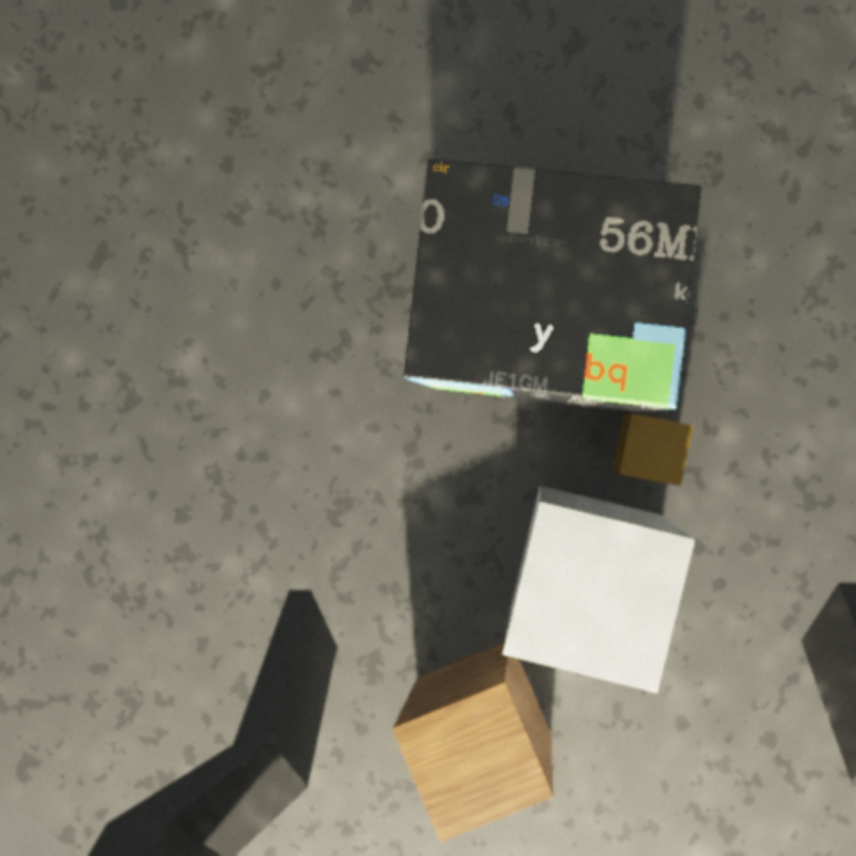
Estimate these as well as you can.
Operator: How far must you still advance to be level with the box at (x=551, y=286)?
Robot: Roughly 10.5 cm
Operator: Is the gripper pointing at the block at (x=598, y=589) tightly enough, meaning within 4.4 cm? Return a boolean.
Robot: False
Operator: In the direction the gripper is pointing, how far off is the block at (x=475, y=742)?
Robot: Roughly 1.8 cm
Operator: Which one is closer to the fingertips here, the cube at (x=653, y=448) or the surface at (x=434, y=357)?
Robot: The surface at (x=434, y=357)
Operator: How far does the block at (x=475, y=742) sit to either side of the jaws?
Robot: Left 2.6 cm
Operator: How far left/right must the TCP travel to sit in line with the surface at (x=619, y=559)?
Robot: Right 2.5 cm
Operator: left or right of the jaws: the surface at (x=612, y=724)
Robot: Right
